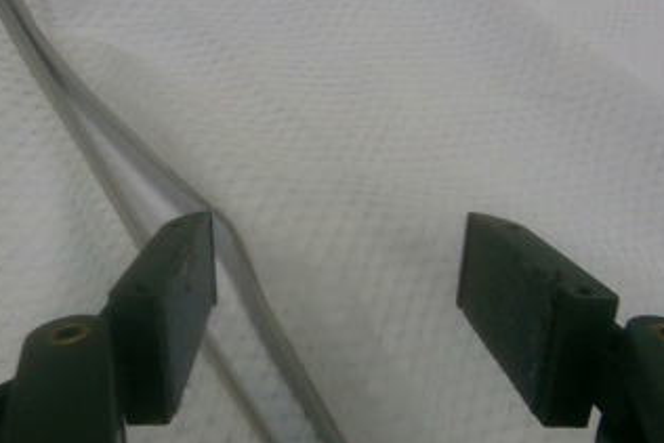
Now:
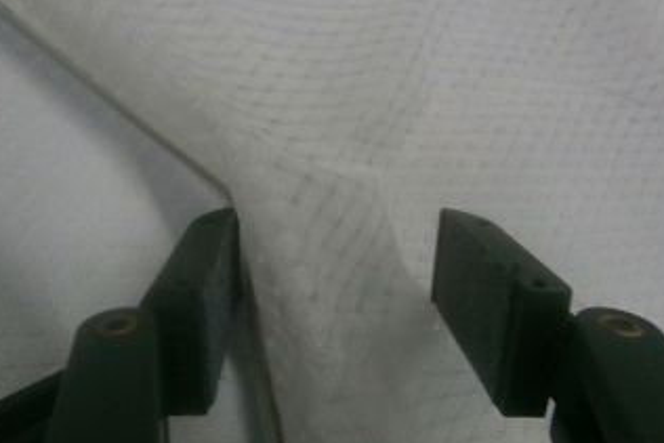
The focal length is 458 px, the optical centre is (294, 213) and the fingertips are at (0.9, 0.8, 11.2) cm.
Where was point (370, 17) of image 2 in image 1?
[353, 75]
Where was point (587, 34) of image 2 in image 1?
[517, 61]
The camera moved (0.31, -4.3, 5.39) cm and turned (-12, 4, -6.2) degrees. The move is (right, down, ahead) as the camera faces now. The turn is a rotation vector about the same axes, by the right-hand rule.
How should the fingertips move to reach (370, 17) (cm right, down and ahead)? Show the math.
Match in image 1: (353, 75)
Lens distortion: small
With the camera's turn undone = (353, 75) rotated by (12, -4, 6.2) degrees = (346, -30)
Shift in y = -30 - 17 = -47 px
Pixels from centre = -30 - 213 = -243 px
Depth = (focal length × move down - pixels from centre × move ahead) / shift = (458 × (-4.3) - (-243) × 5.39) / (-47) = (-1969.4 - (-1309.77)) / (-47) = -659.63 / (-47) = 14.0 cm
Right of the camera = (x - centre x) × depth / focal length = (370 - 294) × 14.0 / 458 = 2.3 cm
Down from the camera = (y - centre y) × depth / focal length = (17 - 213) × 14.0 / 458 = -6.0 cm
Offset = (right, down, depth) - fingertips = (2.3, -6.0, 14.0) - (0.9, 0.8, 11.2) = (1.4, -6.8, 2.8) cm
Between the fingers? no
